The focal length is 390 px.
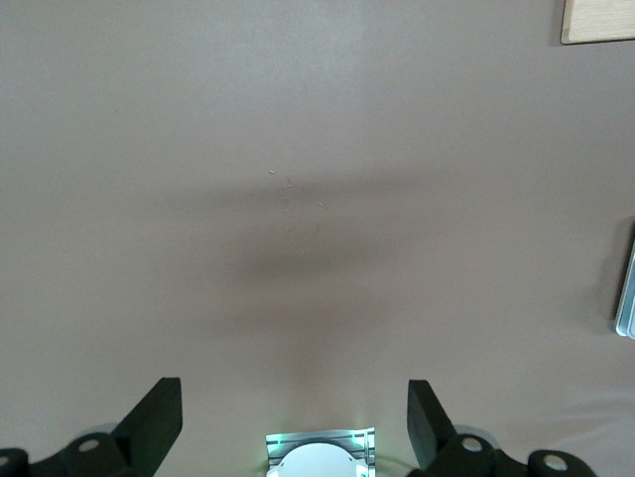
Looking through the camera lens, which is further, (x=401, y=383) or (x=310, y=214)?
(x=401, y=383)

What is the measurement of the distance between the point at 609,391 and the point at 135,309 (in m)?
0.824

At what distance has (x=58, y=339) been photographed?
598 mm

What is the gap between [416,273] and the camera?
58.5 centimetres

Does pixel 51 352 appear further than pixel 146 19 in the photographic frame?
Yes

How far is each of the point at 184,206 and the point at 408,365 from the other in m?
0.438

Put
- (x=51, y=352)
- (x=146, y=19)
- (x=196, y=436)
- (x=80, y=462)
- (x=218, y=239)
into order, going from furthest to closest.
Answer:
(x=196, y=436)
(x=51, y=352)
(x=218, y=239)
(x=146, y=19)
(x=80, y=462)

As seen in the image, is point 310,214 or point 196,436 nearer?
point 310,214

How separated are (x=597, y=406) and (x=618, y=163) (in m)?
0.448

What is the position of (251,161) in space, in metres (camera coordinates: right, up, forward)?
(-0.093, 0.109, 0.516)

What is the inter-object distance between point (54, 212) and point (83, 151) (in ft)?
0.328

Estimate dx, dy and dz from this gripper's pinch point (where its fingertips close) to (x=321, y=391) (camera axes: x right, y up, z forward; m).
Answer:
(0.013, -0.191, 0.491)

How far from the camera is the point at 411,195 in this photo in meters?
0.542

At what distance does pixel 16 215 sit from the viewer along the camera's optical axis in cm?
52.6

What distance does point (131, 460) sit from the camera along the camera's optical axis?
114 mm

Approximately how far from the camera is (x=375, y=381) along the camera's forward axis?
2.144ft

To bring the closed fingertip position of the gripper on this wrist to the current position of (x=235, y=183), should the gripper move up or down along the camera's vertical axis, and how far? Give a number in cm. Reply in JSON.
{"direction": "up", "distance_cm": 14.3}

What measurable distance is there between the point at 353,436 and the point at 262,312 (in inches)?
11.95

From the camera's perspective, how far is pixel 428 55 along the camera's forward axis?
1.574ft

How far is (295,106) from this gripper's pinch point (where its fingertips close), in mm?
407

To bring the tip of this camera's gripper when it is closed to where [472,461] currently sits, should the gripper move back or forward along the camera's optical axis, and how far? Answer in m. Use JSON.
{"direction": "back", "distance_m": 0.067}

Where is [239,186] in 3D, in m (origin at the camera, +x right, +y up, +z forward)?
(-0.111, 0.077, 0.527)

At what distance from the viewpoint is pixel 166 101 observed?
0.485 metres

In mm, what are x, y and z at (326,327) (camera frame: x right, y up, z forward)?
(10, -134, 612)

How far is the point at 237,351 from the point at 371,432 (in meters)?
0.293

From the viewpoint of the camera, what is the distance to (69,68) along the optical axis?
466 millimetres

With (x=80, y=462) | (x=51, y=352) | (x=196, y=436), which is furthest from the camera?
(x=196, y=436)
